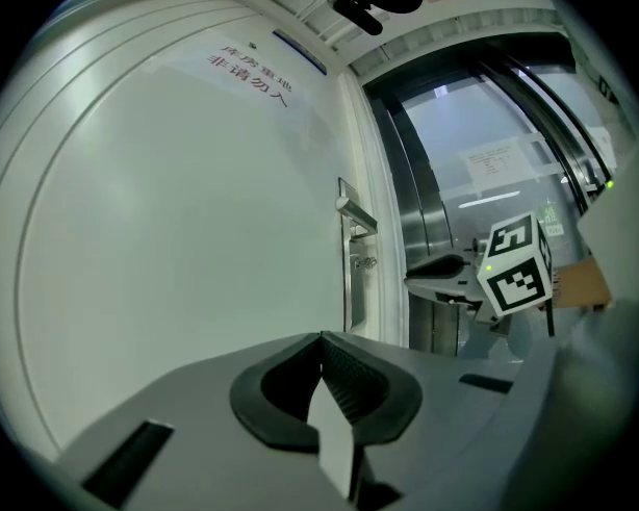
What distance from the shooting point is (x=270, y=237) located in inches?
7.67

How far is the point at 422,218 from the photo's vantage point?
0.626m

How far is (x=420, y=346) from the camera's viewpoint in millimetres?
486

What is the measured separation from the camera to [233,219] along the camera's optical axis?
6.35 inches

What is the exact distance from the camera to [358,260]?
317mm

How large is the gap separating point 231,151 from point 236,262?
0.467 feet

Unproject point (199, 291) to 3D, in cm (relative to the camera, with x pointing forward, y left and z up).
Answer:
(12.4, 11.3, -3.4)

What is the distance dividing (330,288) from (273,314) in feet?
0.369

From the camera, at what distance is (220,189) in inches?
5.93

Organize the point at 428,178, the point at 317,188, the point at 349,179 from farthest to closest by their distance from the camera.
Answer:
the point at 428,178 > the point at 349,179 > the point at 317,188

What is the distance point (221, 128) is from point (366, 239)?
347mm

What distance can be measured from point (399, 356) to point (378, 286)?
0.924ft

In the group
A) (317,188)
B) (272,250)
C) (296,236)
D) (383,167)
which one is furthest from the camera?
(383,167)

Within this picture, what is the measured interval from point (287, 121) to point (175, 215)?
267 mm

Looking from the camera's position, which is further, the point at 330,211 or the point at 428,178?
the point at 428,178

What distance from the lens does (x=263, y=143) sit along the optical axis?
202mm

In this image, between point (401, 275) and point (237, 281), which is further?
point (401, 275)

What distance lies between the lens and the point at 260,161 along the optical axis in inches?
7.69

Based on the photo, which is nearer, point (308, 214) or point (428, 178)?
point (308, 214)

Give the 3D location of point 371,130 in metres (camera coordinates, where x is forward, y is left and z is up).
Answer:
(0.475, -0.191, 0.460)

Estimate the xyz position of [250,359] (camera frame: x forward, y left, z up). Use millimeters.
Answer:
(67, 35, -53)

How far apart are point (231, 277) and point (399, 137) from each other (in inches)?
41.51

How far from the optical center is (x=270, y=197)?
201 mm
